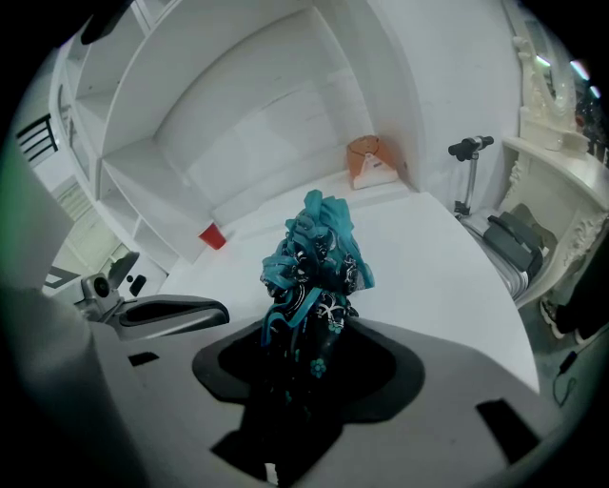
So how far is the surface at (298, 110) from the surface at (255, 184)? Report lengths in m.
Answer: About 0.272 m.
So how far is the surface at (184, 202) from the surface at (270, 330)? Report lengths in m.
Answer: About 0.652 m.
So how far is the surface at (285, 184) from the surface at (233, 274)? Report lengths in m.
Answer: About 0.317 m.
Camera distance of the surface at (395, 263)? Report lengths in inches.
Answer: 6.2 in or so.
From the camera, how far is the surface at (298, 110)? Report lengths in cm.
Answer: About 31.0 cm from the camera.
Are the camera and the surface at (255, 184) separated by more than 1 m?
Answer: no
